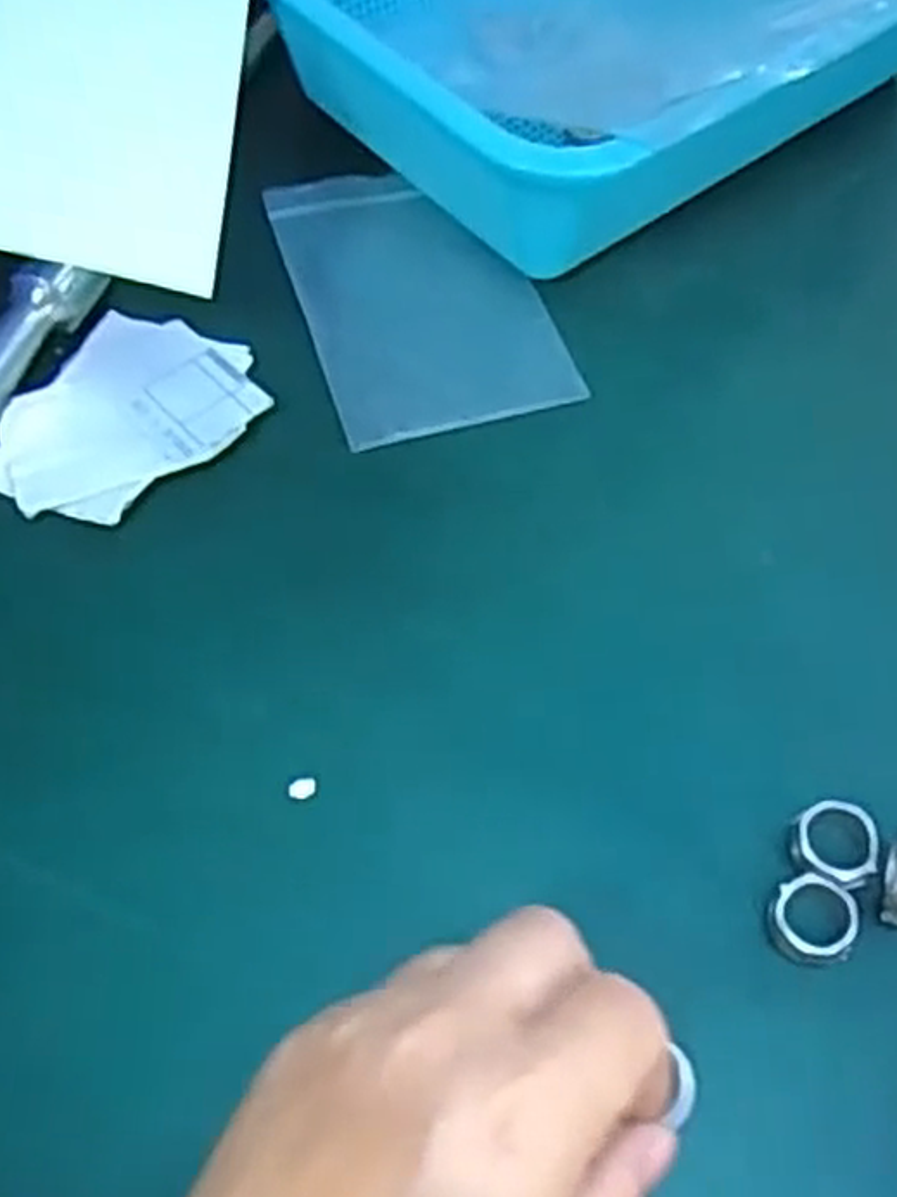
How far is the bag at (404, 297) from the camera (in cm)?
43.3
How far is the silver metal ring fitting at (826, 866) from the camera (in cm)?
31.9
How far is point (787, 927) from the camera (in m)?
0.305
